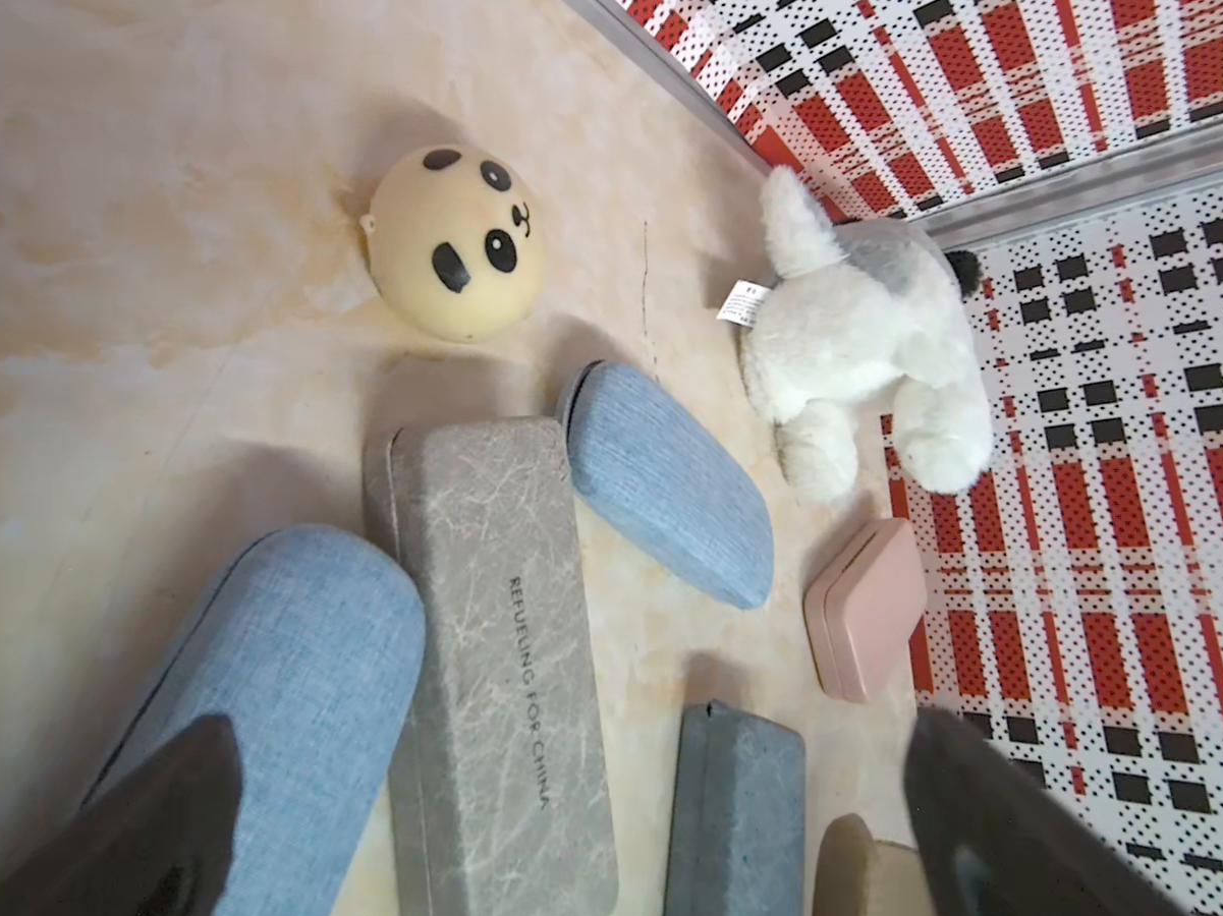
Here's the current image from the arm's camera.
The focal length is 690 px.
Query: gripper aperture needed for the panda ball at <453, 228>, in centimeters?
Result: About 6.1 cm.
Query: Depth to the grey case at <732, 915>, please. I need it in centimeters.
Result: Roughly 27.9 cm from the viewpoint.
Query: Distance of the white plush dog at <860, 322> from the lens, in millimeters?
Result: Roughly 382 mm.
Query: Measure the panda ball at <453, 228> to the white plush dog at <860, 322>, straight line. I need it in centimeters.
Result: 25.4 cm or so.
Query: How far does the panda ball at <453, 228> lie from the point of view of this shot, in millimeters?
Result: About 228 mm.
